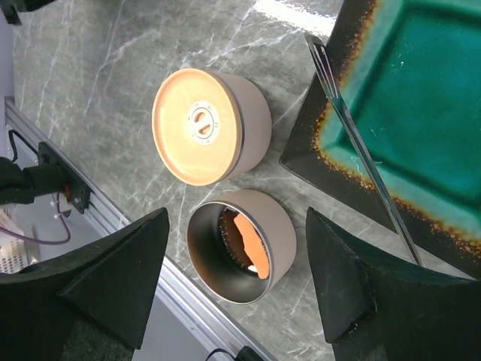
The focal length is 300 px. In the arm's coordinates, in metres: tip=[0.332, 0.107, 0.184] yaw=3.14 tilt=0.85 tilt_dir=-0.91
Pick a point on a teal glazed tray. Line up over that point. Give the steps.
Teal glazed tray: pixel (406, 56)
Spot straight below the gripper: (337, 166)
Offset right in the picture ≈ 0.046 m
Offset up in the picture ≈ 0.092 m
Picture right, in the arm's axes = (cos(yaw), sin(yaw)) = (cos(3.14), sin(3.14)) = (-1.000, 0.002)
Picture up, in the arm's axes = (-sin(yaw), cos(yaw)) = (-0.002, -1.000)
Move = offset right × picture right + offset up × picture up = 0.046 × (-1.000, 0.002) + 0.092 × (-0.002, -1.000) = (-0.046, -0.092) m
Goal = tip + move = (0.332, 0.107) + (-0.046, -0.092) = (0.286, 0.015) m
Length of the move = √((-0.046)² + (-0.092)²) = 0.103 m
Lined up to begin with (within 0.02 m)? 0.103 ≥ 0.02, so no
